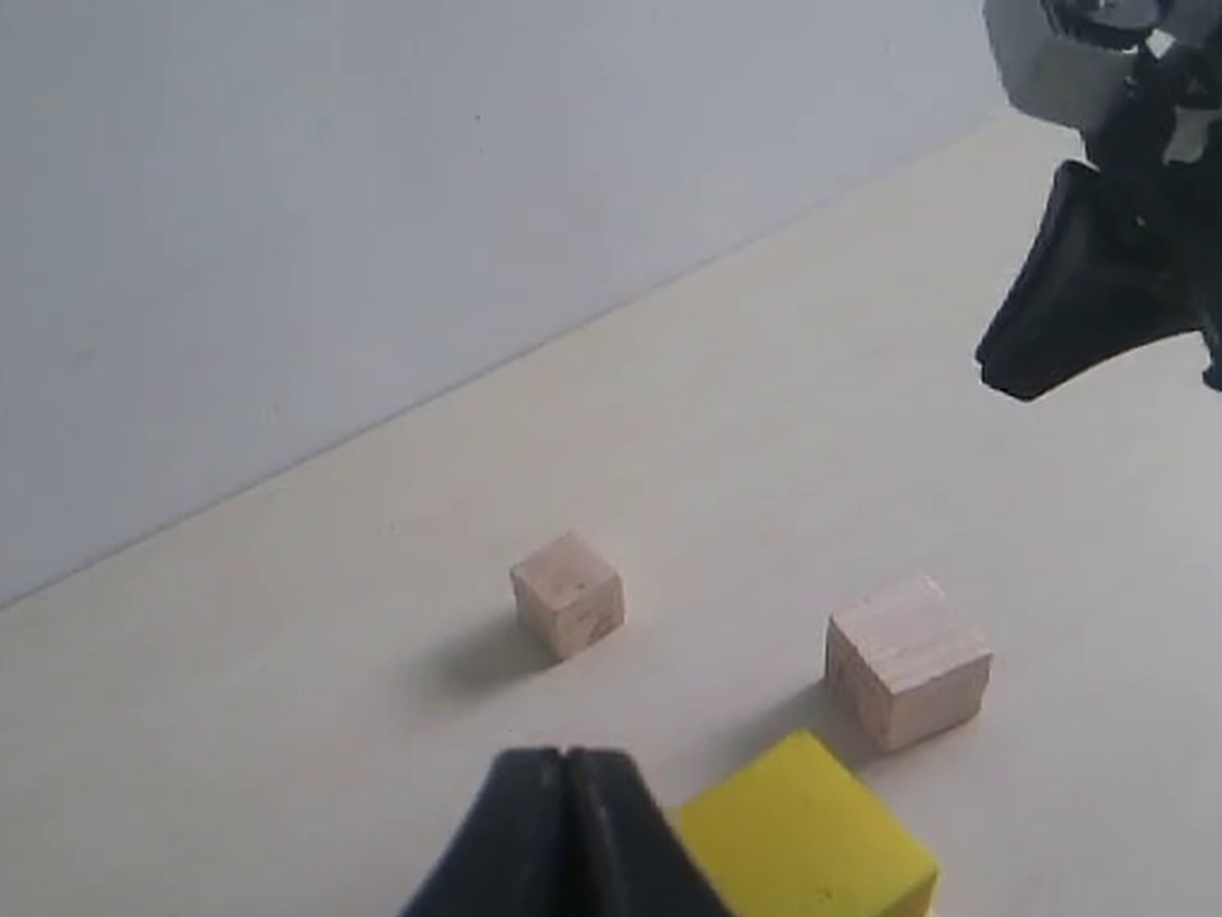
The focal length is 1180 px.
Input: Is the small wood cube at pixel (906,658) more than 40 mm in width? True or false?
Output: True
Input: Where along the depth axis is the bright yellow cube at pixel (803,853), counting from the camera in mm?
Output: Approx. 352 mm
Input: Calculate the distance from the bright yellow cube at pixel (803,853) to the small wood cube at pixel (906,658). I need it in mm.
Output: Approx. 173 mm
